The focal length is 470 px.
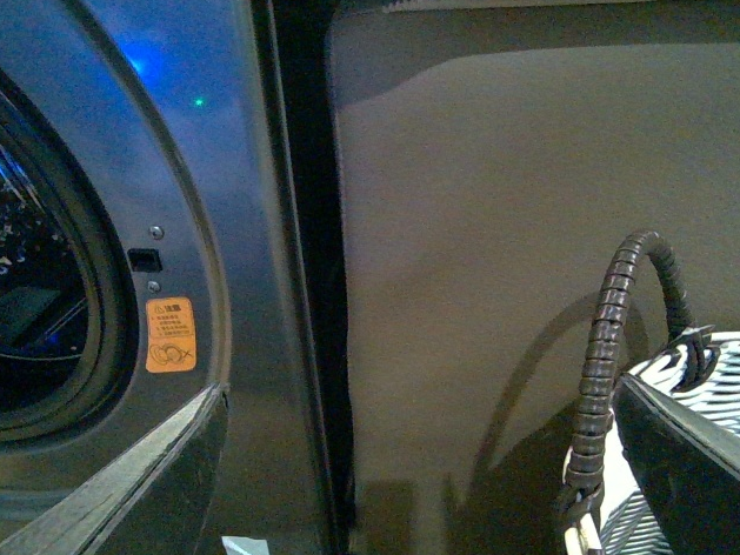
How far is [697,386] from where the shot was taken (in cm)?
26.5

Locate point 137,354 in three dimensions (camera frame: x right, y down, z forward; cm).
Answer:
(-16.6, 5.5, 33.2)

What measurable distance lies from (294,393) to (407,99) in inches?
8.22

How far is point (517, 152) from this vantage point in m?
0.251

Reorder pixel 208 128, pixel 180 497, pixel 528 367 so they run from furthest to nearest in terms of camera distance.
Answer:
pixel 528 367
pixel 208 128
pixel 180 497

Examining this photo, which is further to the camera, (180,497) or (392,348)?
(392,348)

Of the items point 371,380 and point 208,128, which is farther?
point 371,380

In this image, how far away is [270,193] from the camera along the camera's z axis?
0.258 meters

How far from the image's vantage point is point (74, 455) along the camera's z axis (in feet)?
1.271

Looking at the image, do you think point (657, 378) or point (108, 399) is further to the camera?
point (108, 399)

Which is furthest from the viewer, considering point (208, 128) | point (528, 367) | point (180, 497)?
point (528, 367)

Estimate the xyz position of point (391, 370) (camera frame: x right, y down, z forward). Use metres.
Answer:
(0.015, 0.068, 0.338)

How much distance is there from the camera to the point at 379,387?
34.8 cm

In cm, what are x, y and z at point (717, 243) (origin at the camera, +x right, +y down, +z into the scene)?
(20.1, -1.9, 26.9)

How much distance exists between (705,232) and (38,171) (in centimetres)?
38.3

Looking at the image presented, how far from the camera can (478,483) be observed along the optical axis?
38.3 cm

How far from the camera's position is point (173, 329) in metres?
0.313

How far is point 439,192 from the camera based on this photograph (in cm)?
26.6

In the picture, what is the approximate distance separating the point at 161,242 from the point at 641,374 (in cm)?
27.7

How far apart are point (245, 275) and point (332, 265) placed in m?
0.066

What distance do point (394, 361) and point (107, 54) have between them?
245mm

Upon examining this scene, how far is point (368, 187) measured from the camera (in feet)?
0.887

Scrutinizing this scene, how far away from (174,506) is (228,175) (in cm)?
20.1
